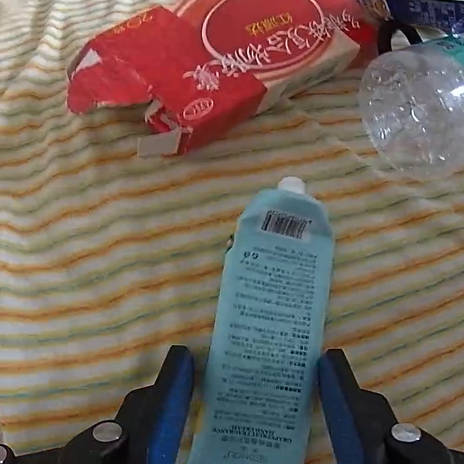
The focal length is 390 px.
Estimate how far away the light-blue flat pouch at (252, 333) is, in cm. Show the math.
Actual size ≈ 3.3 cm
Endpoints: (214, 326), (322, 346)
Size in pixels = √((322 - 214)² + (346 - 326)²) = 110 px
Depth = focal length × actual size / size in pixels = 390 × 3.3 / 110 = 11.7 cm
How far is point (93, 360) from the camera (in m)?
0.12
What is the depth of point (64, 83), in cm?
15.9
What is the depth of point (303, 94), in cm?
16.7
